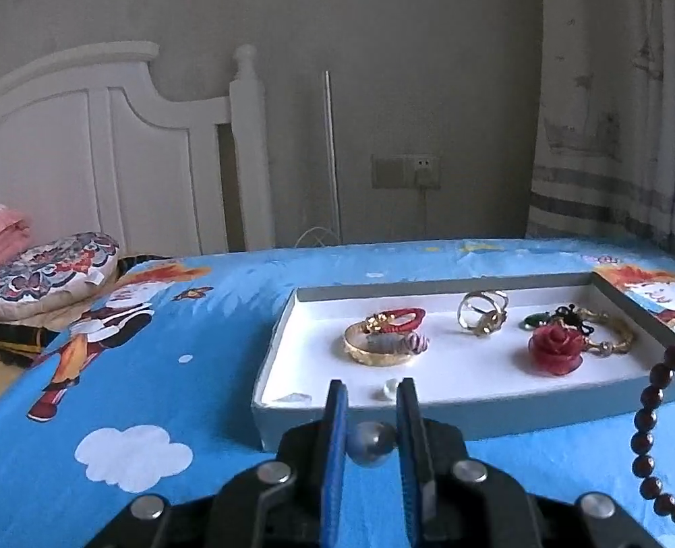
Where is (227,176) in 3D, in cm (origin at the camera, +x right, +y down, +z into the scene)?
(-28.7, -25.4, 103.6)

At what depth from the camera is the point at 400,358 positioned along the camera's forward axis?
29.4 centimetres

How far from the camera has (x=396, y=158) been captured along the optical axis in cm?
102.6

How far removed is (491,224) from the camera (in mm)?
1062

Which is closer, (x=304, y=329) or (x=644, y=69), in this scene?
(x=304, y=329)

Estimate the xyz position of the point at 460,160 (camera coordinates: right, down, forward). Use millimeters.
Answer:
(315, -297, 1018)

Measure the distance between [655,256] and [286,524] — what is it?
642 mm

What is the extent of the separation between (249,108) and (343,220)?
1.236 feet

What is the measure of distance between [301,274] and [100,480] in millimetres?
339

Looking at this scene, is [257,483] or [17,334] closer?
[257,483]

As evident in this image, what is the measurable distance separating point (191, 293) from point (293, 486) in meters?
0.422

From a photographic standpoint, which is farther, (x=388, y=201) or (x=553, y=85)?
(x=388, y=201)

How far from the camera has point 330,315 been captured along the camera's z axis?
1.219 ft

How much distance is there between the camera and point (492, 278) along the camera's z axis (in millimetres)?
362

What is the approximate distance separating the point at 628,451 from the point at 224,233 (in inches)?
40.54

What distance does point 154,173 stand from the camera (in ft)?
3.378

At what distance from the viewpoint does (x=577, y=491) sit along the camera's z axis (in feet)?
0.541

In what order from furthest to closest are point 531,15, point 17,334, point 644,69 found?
point 531,15 → point 17,334 → point 644,69

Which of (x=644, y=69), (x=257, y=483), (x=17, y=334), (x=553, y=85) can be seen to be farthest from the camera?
(x=553, y=85)

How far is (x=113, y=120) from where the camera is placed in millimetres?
984

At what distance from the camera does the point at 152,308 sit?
0.436m

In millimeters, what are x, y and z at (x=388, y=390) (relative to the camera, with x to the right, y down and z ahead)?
(31, 74, 255)

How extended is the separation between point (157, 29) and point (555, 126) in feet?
3.384
